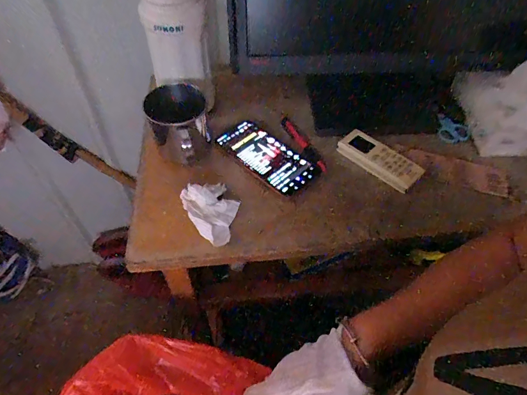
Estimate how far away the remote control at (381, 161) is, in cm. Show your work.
Opposite edges: (343, 137), (415, 182)
Actual size parallel to the image plane ~ 12.6 cm
Apparent size = sqrt((415 - 343)**2 + (182 - 137)**2) = 85 px
Focal length ~ 360 px
Distance from the camera = focal length * actual size / apparent size = 360 * 12.6 / 85 = 53.4 cm
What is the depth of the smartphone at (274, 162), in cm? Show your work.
Opposite edges: (227, 129), (307, 185)
Actual size parallel to the image plane ~ 14.7 cm
Apparent size = sqrt((307 - 227)**2 + (185 - 129)**2) = 98 px
Distance from the camera = focal length * actual size / apparent size = 360 * 14.7 / 98 = 54.0 cm
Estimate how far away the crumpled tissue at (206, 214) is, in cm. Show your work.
Opposite edges: (217, 183), (217, 246)
Actual size parallel to the image plane ~ 8.4 cm
Apparent size = 246 - 183 = 63 px
Distance from the camera = focal length * actual size / apparent size = 360 * 8.4 / 63 = 48.0 cm
